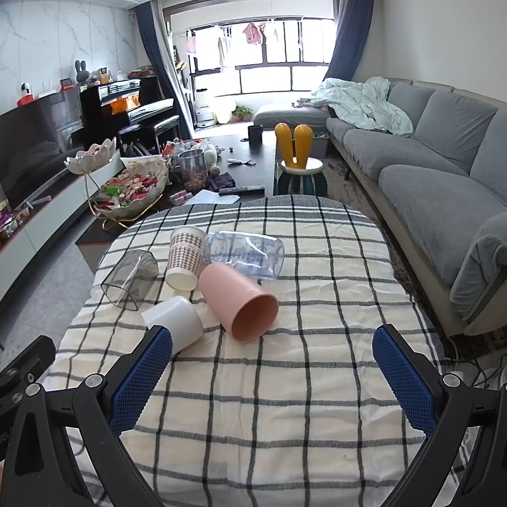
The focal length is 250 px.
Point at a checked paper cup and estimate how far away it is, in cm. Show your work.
Pixel: (184, 257)
Endpoints: (168, 256), (204, 261)
Size in the image = sqrt((204 - 168)^2 + (261 - 256)^2) = 36 px
True size ≈ 5.9 cm
Distance from the camera = focal length * true size / size in the image = 250 * 5.9 / 36 = 41.0 cm
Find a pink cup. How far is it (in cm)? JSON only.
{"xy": [237, 304], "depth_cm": 28.2}
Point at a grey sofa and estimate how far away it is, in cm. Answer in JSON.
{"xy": [473, 171], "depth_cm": 99.4}
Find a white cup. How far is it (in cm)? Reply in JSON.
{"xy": [176, 316], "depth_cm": 28.5}
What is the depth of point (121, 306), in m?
0.363
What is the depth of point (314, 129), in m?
2.206
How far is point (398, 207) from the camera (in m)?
0.904
